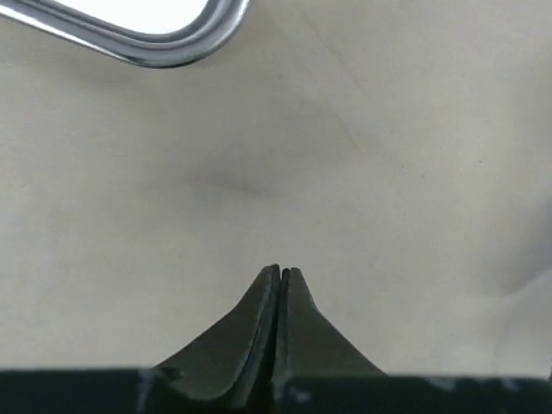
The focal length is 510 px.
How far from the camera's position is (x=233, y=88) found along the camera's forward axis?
20.8 centimetres

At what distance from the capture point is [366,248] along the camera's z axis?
243 mm

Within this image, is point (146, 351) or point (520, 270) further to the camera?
point (520, 270)

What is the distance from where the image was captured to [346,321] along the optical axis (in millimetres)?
252

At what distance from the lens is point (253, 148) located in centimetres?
21.7

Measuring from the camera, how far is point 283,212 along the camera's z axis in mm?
228

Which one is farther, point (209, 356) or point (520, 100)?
point (520, 100)

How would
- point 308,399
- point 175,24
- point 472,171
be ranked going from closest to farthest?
point 308,399 → point 175,24 → point 472,171

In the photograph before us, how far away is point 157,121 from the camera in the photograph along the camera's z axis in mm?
206

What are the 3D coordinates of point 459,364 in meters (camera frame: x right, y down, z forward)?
(0.102, 0.087, 0.276)

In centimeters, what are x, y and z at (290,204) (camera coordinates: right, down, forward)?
(0.7, -0.1, 22.8)

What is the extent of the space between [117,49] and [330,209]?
110 millimetres

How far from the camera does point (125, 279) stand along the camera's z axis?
22.1cm

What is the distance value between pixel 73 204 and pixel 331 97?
0.12m

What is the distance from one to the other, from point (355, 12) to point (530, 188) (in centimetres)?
12.8

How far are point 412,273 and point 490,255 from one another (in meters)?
0.04

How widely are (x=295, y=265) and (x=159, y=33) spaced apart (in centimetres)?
11.4

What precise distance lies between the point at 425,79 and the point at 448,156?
38 millimetres

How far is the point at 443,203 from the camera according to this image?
0.804 ft

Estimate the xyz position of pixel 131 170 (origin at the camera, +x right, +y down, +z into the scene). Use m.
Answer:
(-0.058, -0.015, 0.209)

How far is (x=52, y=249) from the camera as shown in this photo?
8.30 inches

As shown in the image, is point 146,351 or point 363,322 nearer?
point 146,351

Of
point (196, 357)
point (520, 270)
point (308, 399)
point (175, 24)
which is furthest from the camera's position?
point (520, 270)
